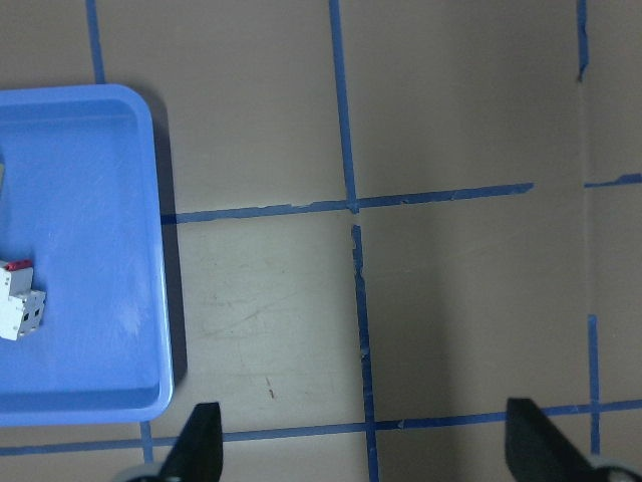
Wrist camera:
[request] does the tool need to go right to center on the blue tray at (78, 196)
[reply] No.
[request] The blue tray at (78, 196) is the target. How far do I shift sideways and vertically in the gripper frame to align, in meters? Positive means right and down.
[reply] (-0.261, -0.071)
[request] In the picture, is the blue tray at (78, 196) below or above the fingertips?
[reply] Above.
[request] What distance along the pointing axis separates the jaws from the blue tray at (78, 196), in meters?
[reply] 0.319
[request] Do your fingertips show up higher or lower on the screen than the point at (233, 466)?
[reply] Higher.
